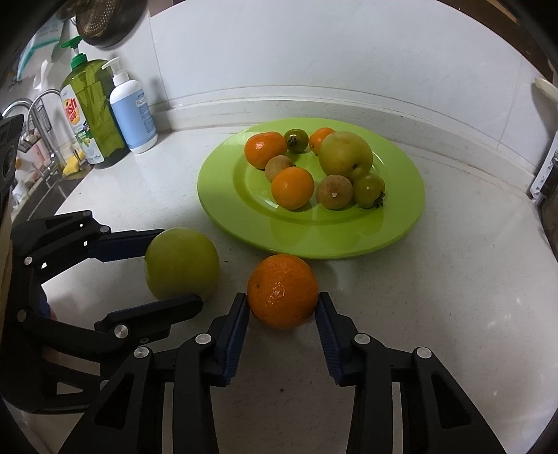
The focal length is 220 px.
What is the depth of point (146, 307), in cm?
8.5
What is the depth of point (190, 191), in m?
0.213
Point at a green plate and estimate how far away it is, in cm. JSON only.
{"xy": [233, 191], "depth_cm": 18.7}
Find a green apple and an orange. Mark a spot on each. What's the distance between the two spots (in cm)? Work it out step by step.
Green apple: pixel (181, 257), depth ≈ 10.7 cm
Orange: pixel (281, 284), depth ≈ 10.3 cm
Offset across the image ≈ 5.6 cm
Depth offset = 10.7 − 10.3 = 0.4 cm
Distance = √(offset across the image² + depth offset²) = √(5.6² + 0.4²) = 5.6 cm
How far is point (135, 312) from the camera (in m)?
0.080
